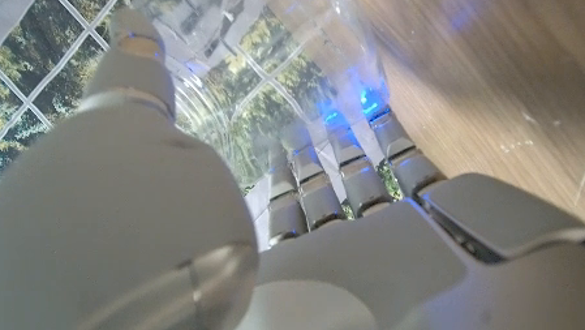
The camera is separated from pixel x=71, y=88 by 644 mm.
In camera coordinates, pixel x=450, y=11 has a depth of 106 mm.
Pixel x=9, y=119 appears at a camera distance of 667 mm.
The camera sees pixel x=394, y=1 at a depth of 138 mm.
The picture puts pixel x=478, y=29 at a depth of 99 mm.
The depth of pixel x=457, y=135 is 182 mm.
